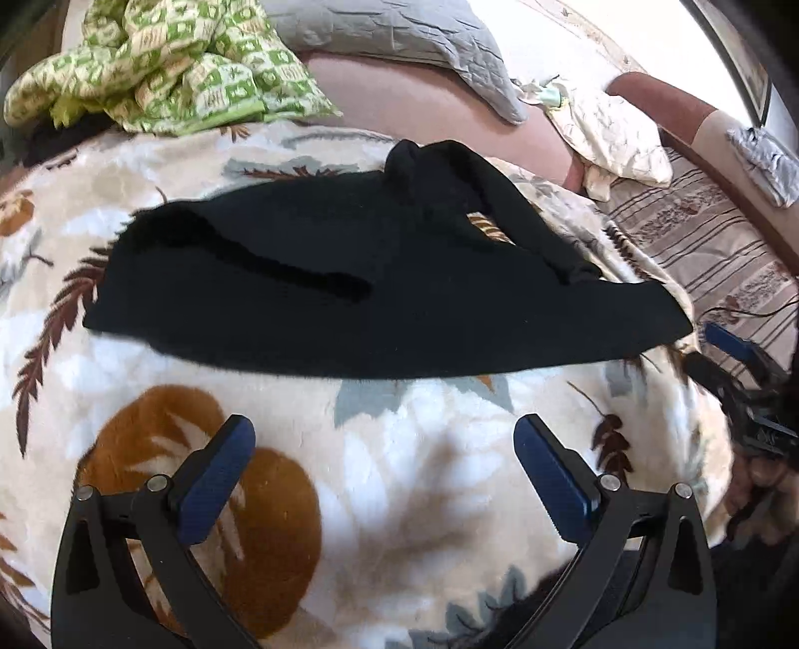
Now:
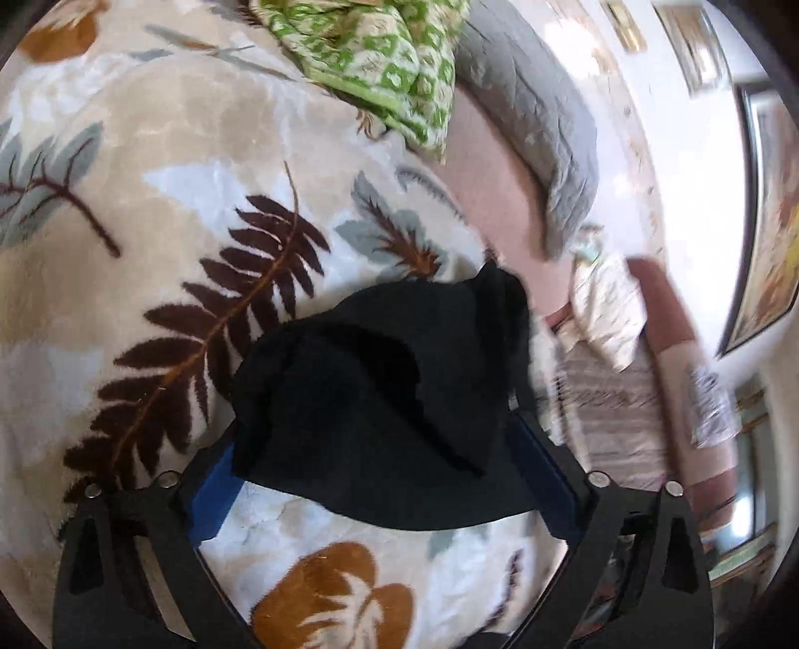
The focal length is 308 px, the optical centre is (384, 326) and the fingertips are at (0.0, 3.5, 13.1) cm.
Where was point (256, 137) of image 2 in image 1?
[122, 185]
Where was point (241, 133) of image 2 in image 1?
[108, 189]
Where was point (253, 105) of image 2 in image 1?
[107, 174]
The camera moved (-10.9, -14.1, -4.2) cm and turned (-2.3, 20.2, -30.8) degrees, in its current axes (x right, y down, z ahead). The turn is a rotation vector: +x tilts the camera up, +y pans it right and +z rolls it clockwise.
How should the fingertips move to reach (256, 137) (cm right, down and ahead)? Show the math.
Match in image 1: (122, 185)
Lens distortion: too large to triangulate
Depth ≈ 13.5 cm
Right of the camera ≈ -7.0 cm
Down from the camera ≈ -10.4 cm
Offset = (right, down, depth) − fingertips = (-7.0, -10.4, 13.5) − (0.0, 3.5, 13.1) = (-7.0, -13.9, 0.4) cm
Between the fingers? no
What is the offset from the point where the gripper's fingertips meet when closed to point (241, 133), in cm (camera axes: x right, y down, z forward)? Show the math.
Match in image 1: (108, 189)
Lens distortion: too large to triangulate
Depth ≈ 11.9 cm
Right of the camera ≈ -7.1 cm
Down from the camera ≈ -9.6 cm
Offset = (right, down, depth) − fingertips = (-7.1, -9.6, 11.9) − (0.0, 3.5, 13.1) = (-7.1, -13.1, -1.2) cm
Between the fingers? no
